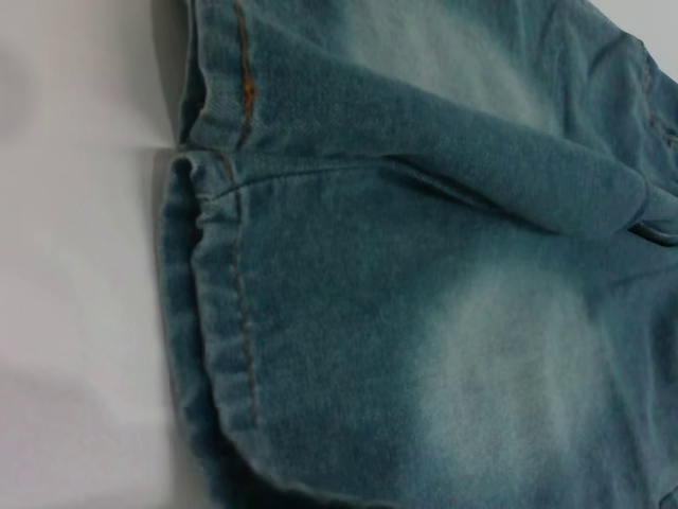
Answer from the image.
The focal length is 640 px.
Which of the two, the spot at pixel x=505, y=418 or the spot at pixel x=213, y=60, is further from the camera? spot at pixel x=505, y=418
The spot at pixel x=285, y=362 from the hem at x=228, y=319, distance (mm)? Leave out the unit. 25
how far away is the spot at pixel x=487, y=212 from the camera in this shot
In mm, please. Leave out the unit. 303
The spot at pixel x=515, y=67 closer than the spot at pixel x=285, y=362? no
how about the hem at x=228, y=319, is it farther than 100 mm from the camera yes
Report the depth value at the spot at pixel x=303, y=193. In mm, please. Leave out the unit. 230
So is the spot at pixel x=356, y=121 further from the camera than 300 mm, would you say? no
how far between the spot at pixel x=505, y=418 and the spot at pixel x=303, y=193
In mm, please. Leave out the unit. 140
